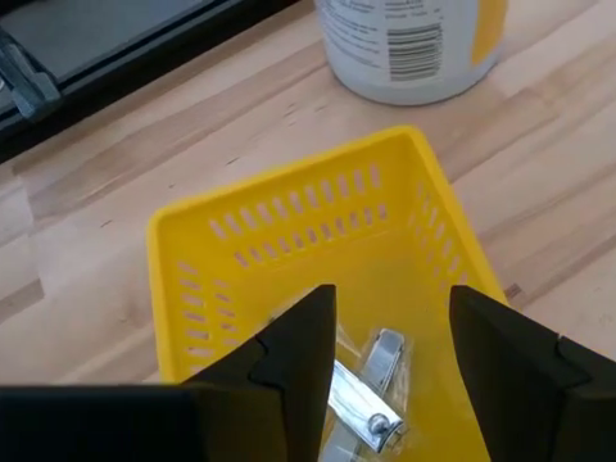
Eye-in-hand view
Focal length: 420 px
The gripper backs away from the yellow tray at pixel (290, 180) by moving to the right.
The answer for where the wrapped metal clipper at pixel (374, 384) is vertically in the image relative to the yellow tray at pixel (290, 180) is down.
